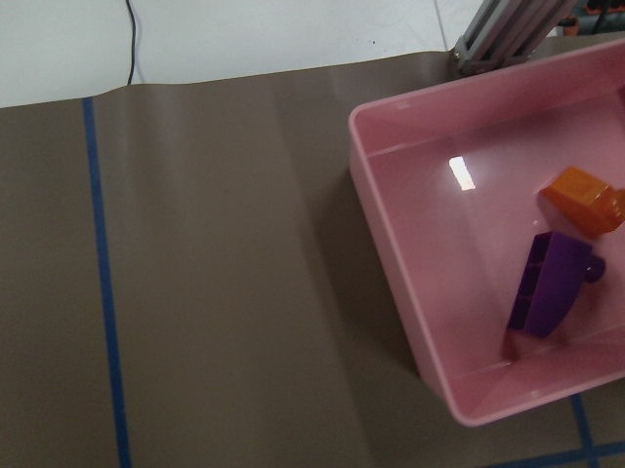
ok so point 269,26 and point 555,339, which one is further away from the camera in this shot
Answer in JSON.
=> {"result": "point 269,26"}
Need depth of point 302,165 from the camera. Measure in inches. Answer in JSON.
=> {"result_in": 17.2}
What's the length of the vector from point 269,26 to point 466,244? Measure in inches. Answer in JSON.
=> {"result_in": 14.6}
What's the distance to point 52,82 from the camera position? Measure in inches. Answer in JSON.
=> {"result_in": 22.0}
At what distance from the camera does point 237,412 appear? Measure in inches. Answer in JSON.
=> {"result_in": 15.7}
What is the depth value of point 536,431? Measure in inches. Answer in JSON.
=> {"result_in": 15.8}
